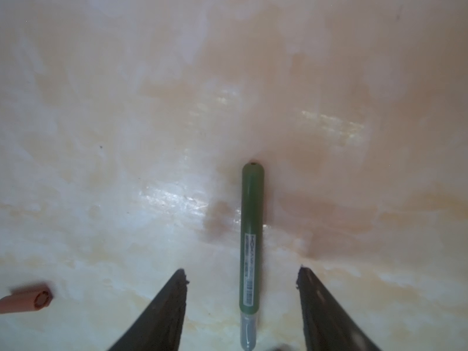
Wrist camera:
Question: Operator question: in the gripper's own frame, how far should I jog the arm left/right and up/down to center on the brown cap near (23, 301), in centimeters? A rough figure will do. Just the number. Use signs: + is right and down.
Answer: [-15, 6]

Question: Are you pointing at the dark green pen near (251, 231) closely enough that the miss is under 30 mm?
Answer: Yes.

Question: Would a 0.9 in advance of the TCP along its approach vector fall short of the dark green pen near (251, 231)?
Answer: No.

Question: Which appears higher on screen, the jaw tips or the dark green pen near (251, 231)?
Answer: The dark green pen near (251, 231).

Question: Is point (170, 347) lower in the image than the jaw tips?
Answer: Yes.

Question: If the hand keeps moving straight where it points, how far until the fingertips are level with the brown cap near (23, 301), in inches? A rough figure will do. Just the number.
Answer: 1

